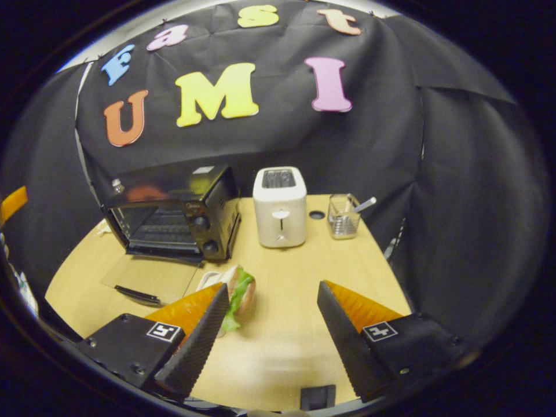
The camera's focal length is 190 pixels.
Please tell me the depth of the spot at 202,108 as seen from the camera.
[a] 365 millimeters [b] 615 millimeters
b
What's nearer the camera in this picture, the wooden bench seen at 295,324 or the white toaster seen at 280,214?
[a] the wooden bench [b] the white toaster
a
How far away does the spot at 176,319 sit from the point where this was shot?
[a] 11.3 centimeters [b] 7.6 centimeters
b
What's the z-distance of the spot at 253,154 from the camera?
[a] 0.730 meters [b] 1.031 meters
a
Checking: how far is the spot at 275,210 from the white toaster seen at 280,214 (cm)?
1.5 centimeters
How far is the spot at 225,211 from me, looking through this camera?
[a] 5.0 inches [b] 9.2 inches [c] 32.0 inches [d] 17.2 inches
d
